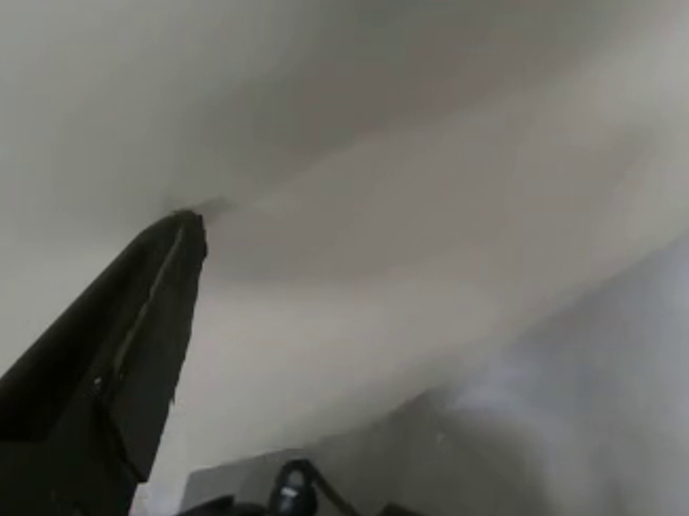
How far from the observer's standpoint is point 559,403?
0.663m

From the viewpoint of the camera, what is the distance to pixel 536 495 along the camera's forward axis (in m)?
0.659

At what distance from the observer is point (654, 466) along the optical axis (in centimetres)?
62.6

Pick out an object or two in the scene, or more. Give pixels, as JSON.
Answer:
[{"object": "pale door panel", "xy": [378, 66]}]

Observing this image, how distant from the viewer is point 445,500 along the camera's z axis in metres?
0.693

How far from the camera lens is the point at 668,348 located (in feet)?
2.078

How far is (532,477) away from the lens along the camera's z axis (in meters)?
0.663

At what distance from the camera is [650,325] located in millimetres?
641
